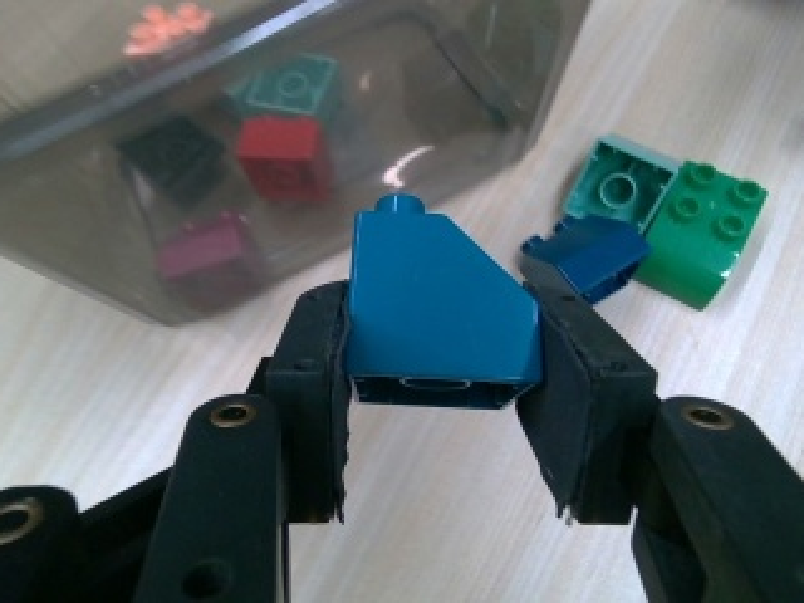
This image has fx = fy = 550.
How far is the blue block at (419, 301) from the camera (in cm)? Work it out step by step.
Physical size ≈ 3.3 cm
Edges: (350, 301), (536, 301)
Size in the image = 536 − 350 = 186 px
Distance = focal length × physical size ÷ size in the image = 550 × 3.3 ÷ 186 = 9.8 cm
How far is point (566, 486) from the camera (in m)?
0.081
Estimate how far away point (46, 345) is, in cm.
23.6
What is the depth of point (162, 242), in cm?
17.0
